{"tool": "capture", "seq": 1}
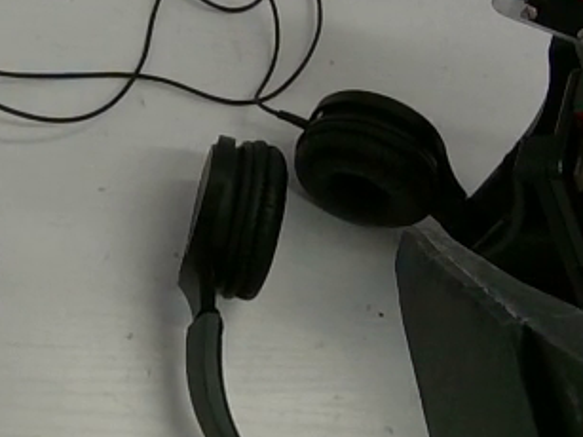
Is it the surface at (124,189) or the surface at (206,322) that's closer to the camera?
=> The surface at (206,322)
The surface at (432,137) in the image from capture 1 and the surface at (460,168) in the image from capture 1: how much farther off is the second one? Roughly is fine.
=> 8 cm
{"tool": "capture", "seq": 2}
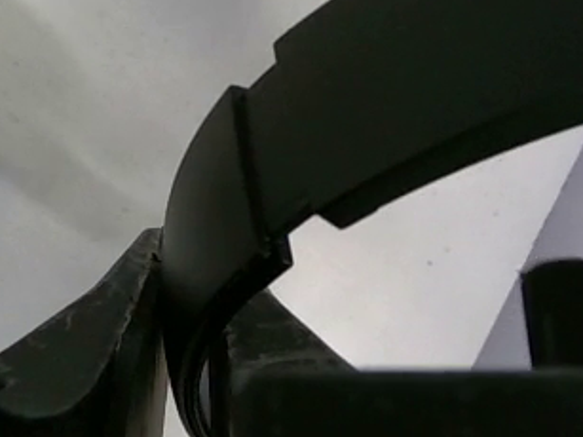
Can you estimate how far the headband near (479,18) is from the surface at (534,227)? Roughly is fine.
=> 55 cm
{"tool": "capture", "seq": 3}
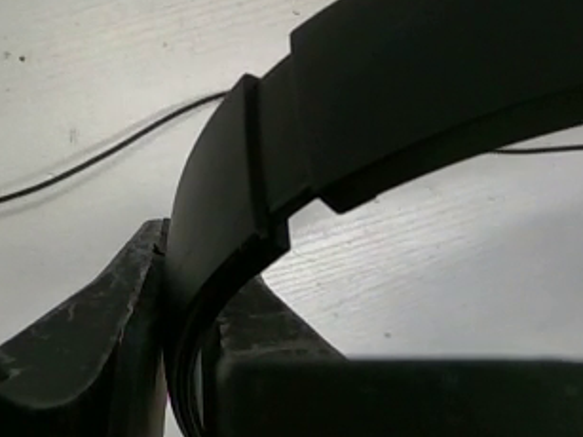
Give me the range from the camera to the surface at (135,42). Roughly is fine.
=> 32 cm
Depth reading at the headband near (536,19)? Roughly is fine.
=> 7 cm
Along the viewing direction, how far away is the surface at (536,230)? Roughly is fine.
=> 39 cm
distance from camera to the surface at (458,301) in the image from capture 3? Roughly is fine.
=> 38 cm
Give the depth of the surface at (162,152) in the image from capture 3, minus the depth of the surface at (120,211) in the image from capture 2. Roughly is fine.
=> 11 cm
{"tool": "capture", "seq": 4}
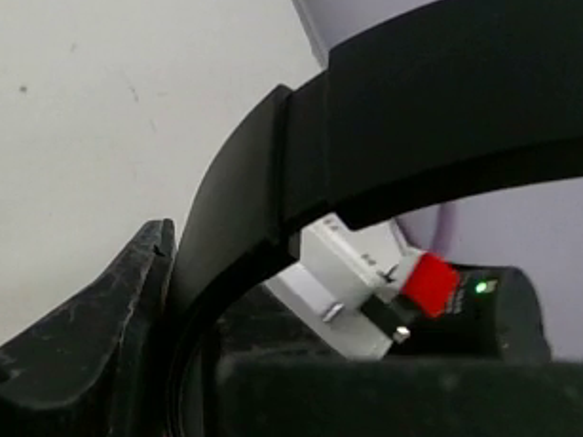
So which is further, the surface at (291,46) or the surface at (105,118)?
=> The surface at (291,46)
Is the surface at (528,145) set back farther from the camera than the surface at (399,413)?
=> Yes
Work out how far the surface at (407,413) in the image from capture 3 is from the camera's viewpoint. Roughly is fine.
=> 3 cm
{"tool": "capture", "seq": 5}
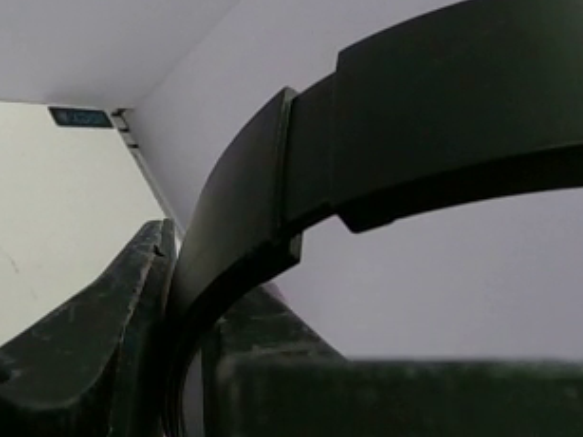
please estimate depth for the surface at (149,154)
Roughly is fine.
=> 111 cm
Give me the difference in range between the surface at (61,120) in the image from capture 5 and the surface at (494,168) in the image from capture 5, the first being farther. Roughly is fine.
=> 90 cm
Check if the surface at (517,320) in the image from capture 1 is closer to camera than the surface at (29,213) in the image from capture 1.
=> Yes
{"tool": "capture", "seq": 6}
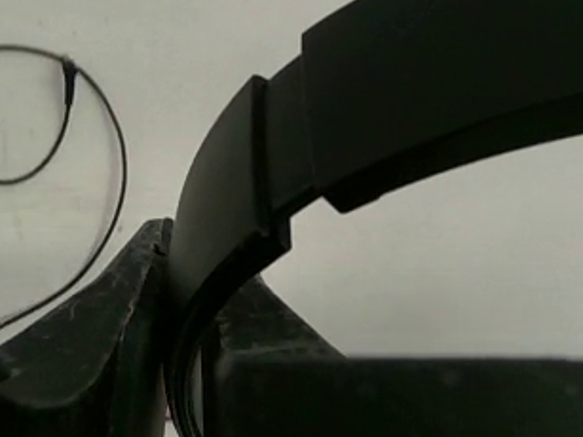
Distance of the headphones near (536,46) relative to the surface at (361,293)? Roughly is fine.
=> 40 cm
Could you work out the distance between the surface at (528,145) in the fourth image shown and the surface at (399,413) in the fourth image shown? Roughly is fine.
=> 4 cm
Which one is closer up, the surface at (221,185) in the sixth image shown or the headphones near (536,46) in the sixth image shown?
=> The headphones near (536,46) in the sixth image shown
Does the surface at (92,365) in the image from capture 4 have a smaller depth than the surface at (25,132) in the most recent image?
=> Yes
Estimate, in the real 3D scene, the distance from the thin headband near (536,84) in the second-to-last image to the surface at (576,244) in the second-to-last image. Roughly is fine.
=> 82 cm
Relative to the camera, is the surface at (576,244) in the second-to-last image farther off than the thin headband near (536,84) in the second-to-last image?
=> Yes
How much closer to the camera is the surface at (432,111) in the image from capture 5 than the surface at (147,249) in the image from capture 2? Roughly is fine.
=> 5 cm
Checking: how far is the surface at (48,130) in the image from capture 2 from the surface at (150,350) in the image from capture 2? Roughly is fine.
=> 11 cm
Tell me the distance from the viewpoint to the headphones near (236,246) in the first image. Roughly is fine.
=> 30 cm
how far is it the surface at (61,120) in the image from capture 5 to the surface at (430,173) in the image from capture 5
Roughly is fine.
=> 96 cm
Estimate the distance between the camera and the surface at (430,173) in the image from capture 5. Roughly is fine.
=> 7 cm
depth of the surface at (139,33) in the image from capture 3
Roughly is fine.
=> 32 cm
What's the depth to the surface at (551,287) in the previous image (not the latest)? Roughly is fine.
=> 85 cm
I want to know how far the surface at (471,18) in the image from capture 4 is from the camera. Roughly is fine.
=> 7 cm
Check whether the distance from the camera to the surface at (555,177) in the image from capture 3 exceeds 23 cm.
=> Yes
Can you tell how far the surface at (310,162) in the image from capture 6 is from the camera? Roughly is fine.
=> 8 cm
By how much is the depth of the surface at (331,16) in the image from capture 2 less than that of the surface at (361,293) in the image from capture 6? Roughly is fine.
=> 38 cm
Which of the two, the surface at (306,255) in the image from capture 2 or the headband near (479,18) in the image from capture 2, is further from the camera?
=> The surface at (306,255) in the image from capture 2
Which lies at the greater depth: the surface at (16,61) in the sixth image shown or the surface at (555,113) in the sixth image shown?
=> The surface at (16,61) in the sixth image shown
